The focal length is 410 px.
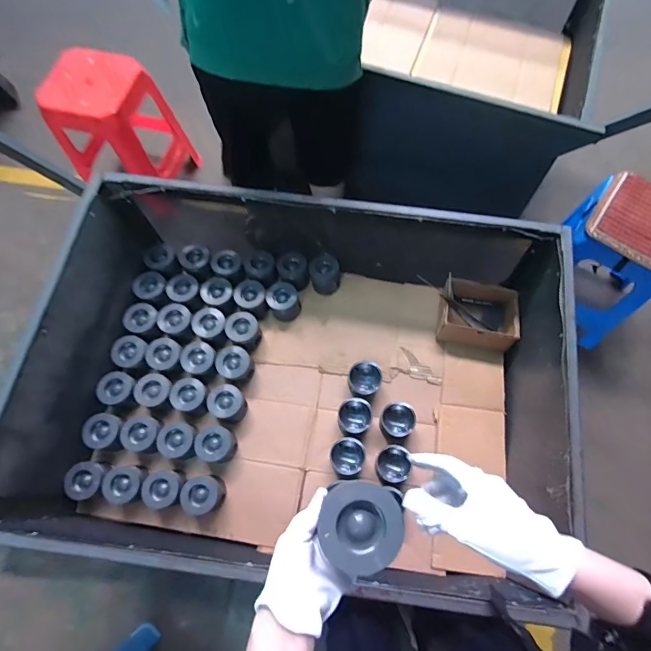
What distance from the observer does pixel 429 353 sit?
1097mm

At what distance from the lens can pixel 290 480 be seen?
1013 millimetres

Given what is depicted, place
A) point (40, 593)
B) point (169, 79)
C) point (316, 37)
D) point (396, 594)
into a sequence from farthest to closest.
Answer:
point (169, 79), point (40, 593), point (316, 37), point (396, 594)

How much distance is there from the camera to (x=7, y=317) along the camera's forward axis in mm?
1762

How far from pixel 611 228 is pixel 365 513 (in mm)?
1134

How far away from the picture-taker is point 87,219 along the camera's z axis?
0.98 meters

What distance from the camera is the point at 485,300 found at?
1.13 m

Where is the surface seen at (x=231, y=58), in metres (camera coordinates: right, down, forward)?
(-0.173, -0.497, 0.816)

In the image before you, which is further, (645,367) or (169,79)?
(169,79)

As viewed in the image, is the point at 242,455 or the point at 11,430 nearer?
the point at 11,430

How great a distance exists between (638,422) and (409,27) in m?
1.54

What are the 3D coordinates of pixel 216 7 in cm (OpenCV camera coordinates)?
(-18.7, -55.0, 76.4)

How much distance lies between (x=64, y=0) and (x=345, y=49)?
1604 millimetres

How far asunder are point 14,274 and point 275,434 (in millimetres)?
1478

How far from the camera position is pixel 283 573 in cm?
39.2

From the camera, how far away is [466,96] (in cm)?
107.6

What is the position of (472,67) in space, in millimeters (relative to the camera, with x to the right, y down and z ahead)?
(481, -830, 1359)

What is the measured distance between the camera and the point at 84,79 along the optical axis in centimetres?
142.5

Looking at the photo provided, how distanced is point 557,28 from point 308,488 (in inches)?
69.78

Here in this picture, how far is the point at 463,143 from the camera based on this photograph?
3.858 feet

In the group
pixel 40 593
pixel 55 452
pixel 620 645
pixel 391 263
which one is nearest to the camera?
pixel 620 645

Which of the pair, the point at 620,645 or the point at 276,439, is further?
the point at 276,439

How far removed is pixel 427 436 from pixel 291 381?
0.38m
